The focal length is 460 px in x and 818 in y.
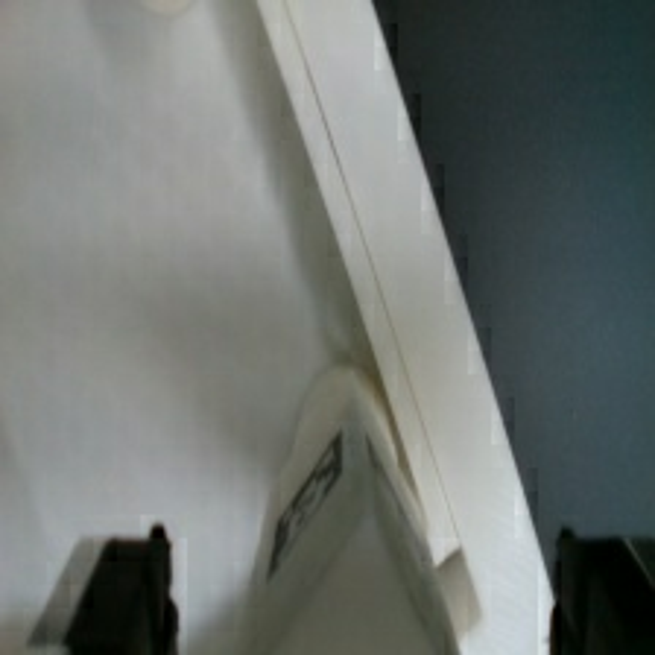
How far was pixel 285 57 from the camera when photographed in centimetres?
12.8

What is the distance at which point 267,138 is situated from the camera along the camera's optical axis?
15.3cm

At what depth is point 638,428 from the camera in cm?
16.3

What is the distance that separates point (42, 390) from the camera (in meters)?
0.161

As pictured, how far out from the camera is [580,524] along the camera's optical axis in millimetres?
166

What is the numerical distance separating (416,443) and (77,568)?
0.089 m

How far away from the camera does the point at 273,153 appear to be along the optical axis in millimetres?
153

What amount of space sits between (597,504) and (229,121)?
0.149 metres

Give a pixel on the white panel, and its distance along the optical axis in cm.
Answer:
(147, 264), 15.7 cm

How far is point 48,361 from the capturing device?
16.0 cm

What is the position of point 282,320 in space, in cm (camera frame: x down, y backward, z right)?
(0.0, -15.8, -1.7)

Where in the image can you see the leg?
[366,513]

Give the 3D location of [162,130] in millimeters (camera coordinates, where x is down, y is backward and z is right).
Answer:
(-36, -153, -56)

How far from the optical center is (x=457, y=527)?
0.137 m

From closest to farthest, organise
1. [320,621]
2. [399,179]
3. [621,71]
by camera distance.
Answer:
1. [320,621]
2. [399,179]
3. [621,71]

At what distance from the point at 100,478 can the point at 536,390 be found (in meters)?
0.154

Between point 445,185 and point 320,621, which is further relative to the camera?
point 445,185

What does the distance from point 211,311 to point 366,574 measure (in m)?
0.097

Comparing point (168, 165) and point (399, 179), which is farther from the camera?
point (168, 165)
